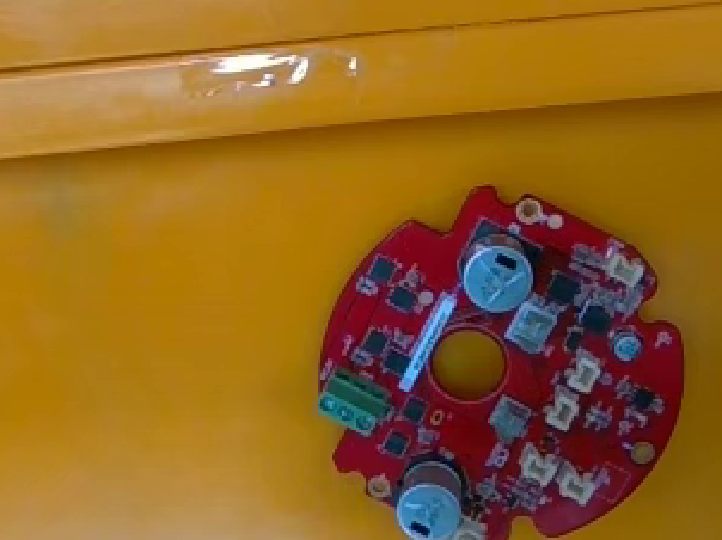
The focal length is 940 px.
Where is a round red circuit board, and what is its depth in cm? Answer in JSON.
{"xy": [498, 366], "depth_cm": 24.7}
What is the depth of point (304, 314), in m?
0.25
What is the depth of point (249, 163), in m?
0.23
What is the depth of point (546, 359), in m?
0.24
